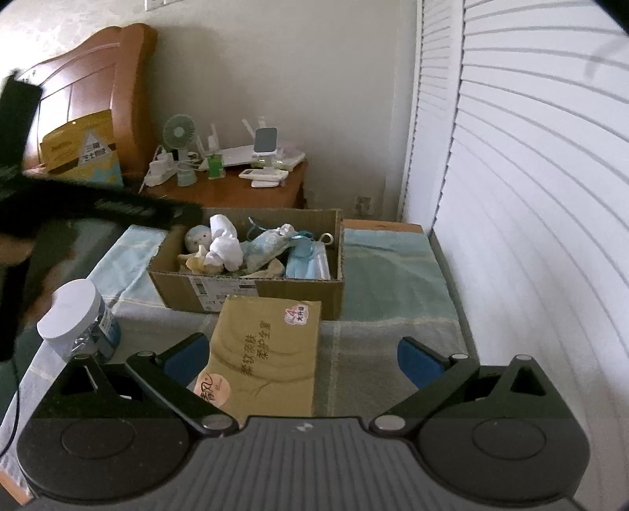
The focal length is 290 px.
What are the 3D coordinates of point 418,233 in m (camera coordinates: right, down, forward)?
(0.190, -0.061, 0.465)

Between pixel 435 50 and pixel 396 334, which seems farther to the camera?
pixel 435 50

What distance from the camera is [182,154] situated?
29.76 inches

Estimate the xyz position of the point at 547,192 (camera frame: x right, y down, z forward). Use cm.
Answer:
(20.4, -6.5, 17.8)

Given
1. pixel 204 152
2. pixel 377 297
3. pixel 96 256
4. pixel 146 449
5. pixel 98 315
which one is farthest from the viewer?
pixel 204 152

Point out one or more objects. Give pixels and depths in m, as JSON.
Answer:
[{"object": "tan tissue pack", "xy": [263, 354], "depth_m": 0.231}, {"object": "small blue-capped doll", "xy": [197, 238], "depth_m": 0.379}, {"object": "pale blue pouch", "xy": [267, 246], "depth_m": 0.349}, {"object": "cardboard box", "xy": [252, 291], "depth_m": 0.306}, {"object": "white cloth", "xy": [225, 243], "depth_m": 0.345}, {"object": "white-lidded jar", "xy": [79, 318], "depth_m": 0.246}]

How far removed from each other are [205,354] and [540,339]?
0.25m

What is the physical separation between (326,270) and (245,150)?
692mm

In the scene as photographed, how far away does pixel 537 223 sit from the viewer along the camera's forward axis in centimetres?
19.6

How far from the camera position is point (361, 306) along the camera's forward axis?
1.140 ft

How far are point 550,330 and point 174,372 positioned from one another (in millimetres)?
253

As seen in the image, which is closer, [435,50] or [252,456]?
[252,456]

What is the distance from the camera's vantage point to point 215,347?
0.24 m

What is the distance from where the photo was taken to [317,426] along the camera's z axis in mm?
56

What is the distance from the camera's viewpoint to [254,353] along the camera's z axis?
23.2cm

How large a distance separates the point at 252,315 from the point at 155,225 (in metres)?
0.13

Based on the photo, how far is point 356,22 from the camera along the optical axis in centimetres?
64.0

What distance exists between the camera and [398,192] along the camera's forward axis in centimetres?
96.6
